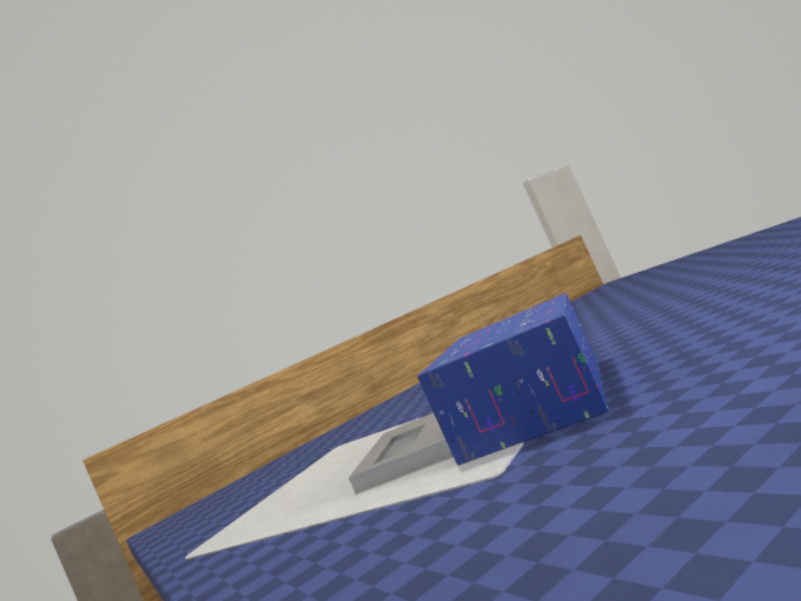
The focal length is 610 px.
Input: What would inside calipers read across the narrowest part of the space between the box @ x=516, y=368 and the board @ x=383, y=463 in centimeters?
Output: 1.1
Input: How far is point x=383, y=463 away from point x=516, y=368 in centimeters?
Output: 16.2
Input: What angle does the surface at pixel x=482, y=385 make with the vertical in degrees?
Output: 0
